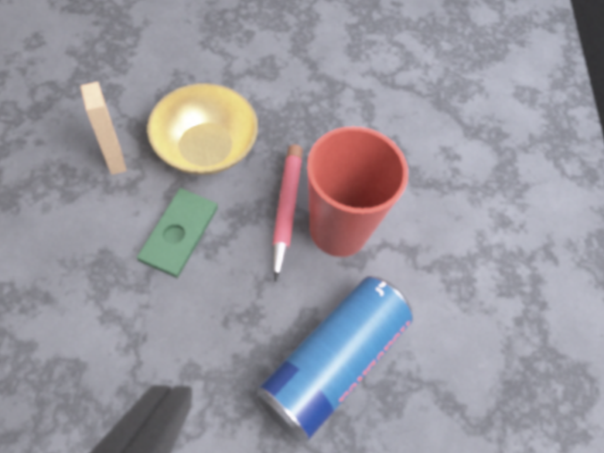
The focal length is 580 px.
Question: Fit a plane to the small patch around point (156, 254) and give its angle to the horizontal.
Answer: 0 deg

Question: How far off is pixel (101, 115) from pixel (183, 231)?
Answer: 4.9 inches

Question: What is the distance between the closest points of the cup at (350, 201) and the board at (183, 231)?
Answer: 3.4 inches

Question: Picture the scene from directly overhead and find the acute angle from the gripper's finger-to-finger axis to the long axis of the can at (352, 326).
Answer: 48 deg

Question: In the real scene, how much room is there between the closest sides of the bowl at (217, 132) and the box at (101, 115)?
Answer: 1.1 inches

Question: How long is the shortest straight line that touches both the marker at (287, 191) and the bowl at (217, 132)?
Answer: 1.5 inches

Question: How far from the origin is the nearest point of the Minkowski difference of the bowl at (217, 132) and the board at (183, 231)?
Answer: 0.6 inches

